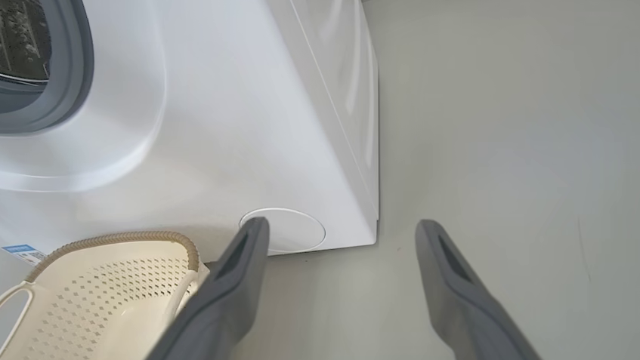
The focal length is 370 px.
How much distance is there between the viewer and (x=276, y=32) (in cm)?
25.4

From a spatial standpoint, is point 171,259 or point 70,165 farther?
point 171,259

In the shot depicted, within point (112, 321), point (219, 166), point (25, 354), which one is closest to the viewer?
point (219, 166)

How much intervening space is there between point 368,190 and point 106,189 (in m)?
0.298

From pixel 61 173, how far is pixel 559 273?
1.849ft

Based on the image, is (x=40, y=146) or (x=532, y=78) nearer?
(x=40, y=146)

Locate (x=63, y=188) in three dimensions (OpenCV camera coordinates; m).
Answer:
(-0.300, 0.010, 0.437)

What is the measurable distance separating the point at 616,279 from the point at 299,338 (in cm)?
34.1

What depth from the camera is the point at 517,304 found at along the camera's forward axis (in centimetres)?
37.6

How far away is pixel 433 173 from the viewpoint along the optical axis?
0.526 meters

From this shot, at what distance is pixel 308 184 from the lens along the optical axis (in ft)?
1.247

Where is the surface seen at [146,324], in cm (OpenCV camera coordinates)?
(-25.5, 21.4, 55.4)

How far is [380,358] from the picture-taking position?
1.292ft

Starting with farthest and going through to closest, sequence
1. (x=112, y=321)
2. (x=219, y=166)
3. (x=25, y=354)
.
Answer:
(x=112, y=321) → (x=25, y=354) → (x=219, y=166)

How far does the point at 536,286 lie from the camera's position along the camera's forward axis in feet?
1.249

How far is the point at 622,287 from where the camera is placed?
34.9 centimetres

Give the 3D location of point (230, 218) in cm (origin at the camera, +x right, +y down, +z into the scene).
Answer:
(-10.6, 4.6, 44.6)

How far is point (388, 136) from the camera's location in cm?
60.3

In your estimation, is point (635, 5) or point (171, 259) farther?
point (635, 5)

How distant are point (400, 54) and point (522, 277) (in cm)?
51.1

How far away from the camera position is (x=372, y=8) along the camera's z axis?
3.033ft

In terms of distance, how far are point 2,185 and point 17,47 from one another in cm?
18.2

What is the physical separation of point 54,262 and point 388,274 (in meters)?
0.446
